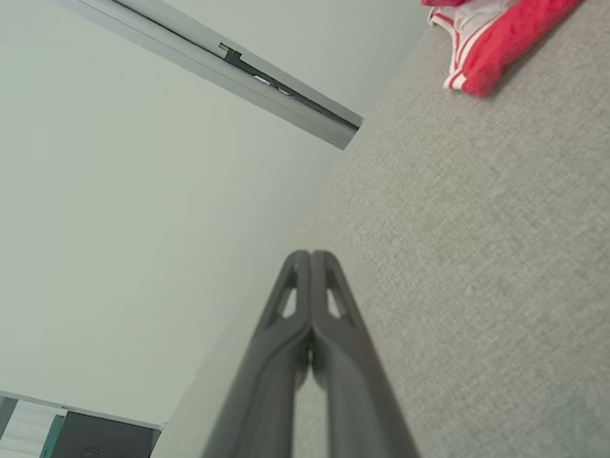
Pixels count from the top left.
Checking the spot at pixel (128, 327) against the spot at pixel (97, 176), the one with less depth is the spot at pixel (97, 176).
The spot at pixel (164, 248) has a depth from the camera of 33.4 in.
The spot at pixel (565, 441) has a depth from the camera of 5.2 in.
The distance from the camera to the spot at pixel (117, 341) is 39.5 in.
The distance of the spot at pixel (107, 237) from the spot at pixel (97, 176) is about 5.2 in.
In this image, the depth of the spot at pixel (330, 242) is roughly 13.3 in.
